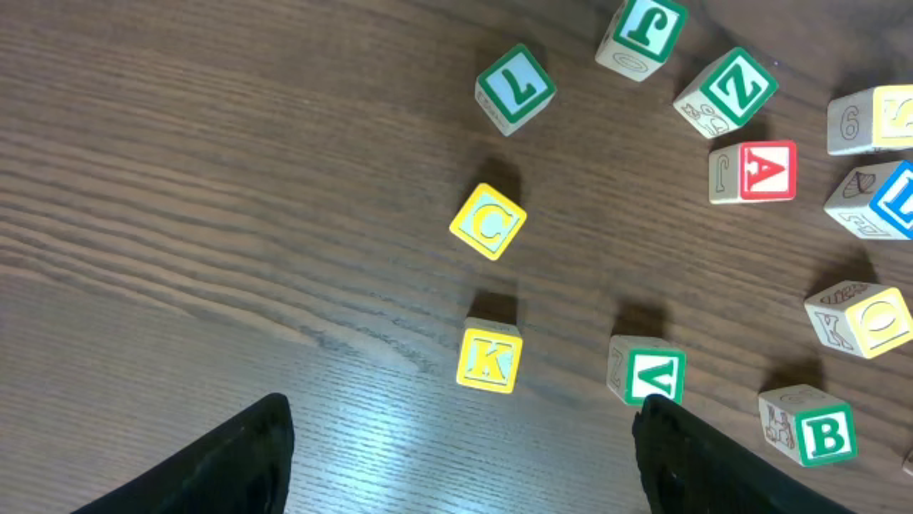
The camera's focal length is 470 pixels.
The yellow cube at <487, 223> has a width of 0.030 meters.
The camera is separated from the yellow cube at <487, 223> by 0.234 meters.
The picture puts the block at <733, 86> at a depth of 0.230 meters.
